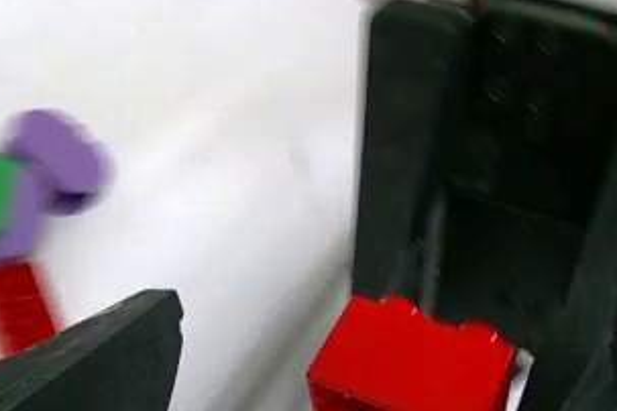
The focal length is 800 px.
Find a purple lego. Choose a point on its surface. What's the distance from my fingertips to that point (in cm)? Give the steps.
Where the fingertips would meet: pixel (390, 314), depth ≈ 14.9 cm
Purple lego: pixel (49, 141), depth ≈ 48.4 cm
Ahead = object depth - fingertip depth = 48.4 - 14.9 = 33.5 cm
Right of the fingertips ≈ -22.1 cm
Down from the fingertips ≈ -6.8 cm
Straight-line distance = sqrt(ahead^2 + right^2 + down^2) = sqrt(33.5^2 + (-22.1)^2 + (-6.8)^2) = 40.7 cm
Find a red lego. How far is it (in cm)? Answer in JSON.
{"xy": [408, 389], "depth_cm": 13.6}
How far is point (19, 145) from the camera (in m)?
0.470
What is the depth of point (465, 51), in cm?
17.8
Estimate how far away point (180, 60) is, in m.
0.622
